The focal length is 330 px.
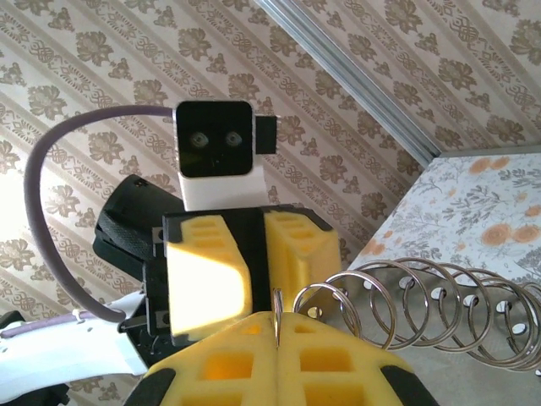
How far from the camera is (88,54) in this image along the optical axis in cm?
65.0

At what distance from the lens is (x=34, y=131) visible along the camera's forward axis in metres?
0.645

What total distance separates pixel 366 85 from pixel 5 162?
76.4 cm

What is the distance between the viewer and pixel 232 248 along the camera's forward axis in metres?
0.121

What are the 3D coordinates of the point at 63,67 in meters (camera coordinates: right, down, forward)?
(-0.413, -0.267, 0.644)

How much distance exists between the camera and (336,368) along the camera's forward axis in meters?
0.072

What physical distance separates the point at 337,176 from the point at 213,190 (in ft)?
2.039

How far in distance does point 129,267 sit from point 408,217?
0.567 metres

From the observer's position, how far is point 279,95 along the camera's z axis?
0.731 metres

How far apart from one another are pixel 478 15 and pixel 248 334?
1.750 feet

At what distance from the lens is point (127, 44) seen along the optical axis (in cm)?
66.2

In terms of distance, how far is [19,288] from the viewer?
67.1 cm

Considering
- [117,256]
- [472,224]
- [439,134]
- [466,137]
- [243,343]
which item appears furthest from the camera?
[439,134]

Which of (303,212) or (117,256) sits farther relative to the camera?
(117,256)

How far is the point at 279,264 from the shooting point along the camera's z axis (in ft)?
0.487

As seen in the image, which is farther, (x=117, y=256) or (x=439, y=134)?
(x=439, y=134)

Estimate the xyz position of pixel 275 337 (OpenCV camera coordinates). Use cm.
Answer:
(0.1, 3.1, 7.5)

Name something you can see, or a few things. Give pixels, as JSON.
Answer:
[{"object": "keyring", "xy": [276, 314]}]
